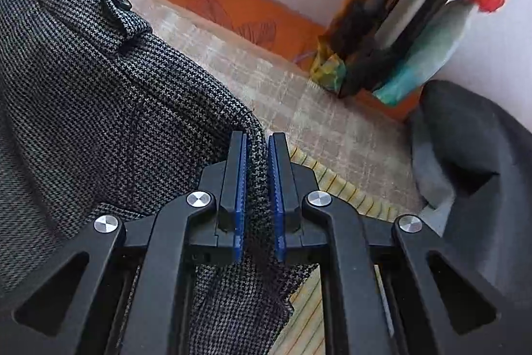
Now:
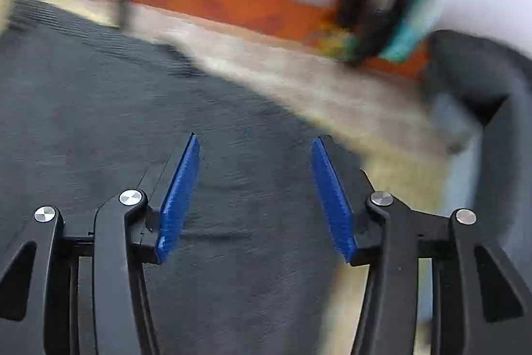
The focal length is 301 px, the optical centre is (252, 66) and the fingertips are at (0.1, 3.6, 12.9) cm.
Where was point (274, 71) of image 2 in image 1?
[256, 85]
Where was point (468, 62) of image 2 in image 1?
[459, 118]
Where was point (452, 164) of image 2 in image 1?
[424, 214]
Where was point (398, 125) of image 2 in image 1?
[374, 166]
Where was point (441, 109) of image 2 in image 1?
[422, 160]
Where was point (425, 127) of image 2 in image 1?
[401, 173]
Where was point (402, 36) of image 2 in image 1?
[401, 78]
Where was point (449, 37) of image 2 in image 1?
[446, 89]
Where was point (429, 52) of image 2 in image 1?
[421, 99]
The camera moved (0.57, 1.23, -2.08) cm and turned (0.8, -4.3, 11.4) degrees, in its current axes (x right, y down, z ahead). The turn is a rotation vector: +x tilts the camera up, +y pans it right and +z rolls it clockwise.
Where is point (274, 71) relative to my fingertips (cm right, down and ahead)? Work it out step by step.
In image 1: (256, 85)
Lens distortion: small
Without the rotation = (256, 85) rotated by (-0.8, 4.3, -11.4) degrees = (283, 86)
Disparity in y = 86 - 71 = 15 px
Pixels from centre = 86 - 66 = 20 px
Depth = (focal length · move down - pixels from centre · move ahead) / disparity = (301 · 1.23 - 20 · (-2.08)) / 15 = (370.23 - (-41.6)) / 15 = 411.83 / 15 = 27.5 cm
Right of the camera = (x - centre x) · depth / focal length = (274 - 252) · 27.5 / 301 = 2.0 cm
Down from the camera = (y - centre y) · depth / focal length = (71 - 66) · 27.5 / 301 = 0.5 cm
Offset = (right, down, depth) - fingertips = (2.0, 0.5, 27.5) - (0.1, 3.6, 12.9) = (1.9, -3.1, 14.6) cm
Would the fingertips close on that exact spot? no
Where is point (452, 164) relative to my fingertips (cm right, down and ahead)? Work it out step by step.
In image 1: (424, 214)
Lens distortion: large, but it mostly cancels out here
Without the rotation = (424, 214) rotated by (-0.8, 4.3, -11.4) degrees = (485, 186)
Disparity in x = 485 - 452 = 33 px
Pixels from centre = 485 - 252 = 233 px
Depth = (focal length · move right - pixels from centre · move ahead) / disparity = (301 · 0.57 - 233 · (-2.08)) / 33 = (171.57 - (-484.64)) / 33 = 656.21 / 33 = 19.9 cm
Right of the camera ≈ 16.6 cm
Down from the camera ≈ 8.2 cm
Offset = (right, down, depth) - fingertips = (16.6, 8.2, 19.9) - (0.1, 3.6, 12.9) = (16.5, 4.6, 7.0) cm
Would the fingertips close on that exact spot? no
